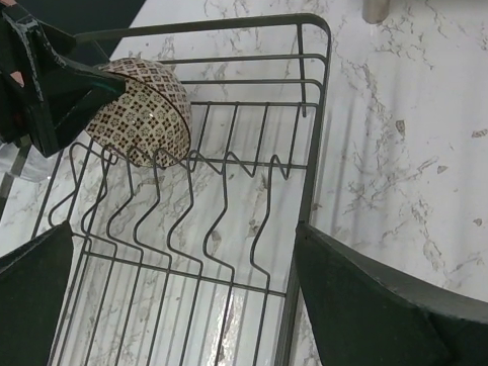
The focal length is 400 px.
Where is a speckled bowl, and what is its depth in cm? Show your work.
Pixel: (150, 118)
Edges: (132, 162), (156, 63)
Size in pixels = √((156 - 132)² + (162 - 63)²) = 102 px
Real size ≈ 9.5 cm
Depth = focal length · real size / size in pixels = 400 · 9.5 / 102 = 37.3 cm
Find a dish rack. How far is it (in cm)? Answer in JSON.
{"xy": [176, 328], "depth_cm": 35.9}
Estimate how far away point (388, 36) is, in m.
0.37
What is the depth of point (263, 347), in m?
0.32
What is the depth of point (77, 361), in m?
0.39
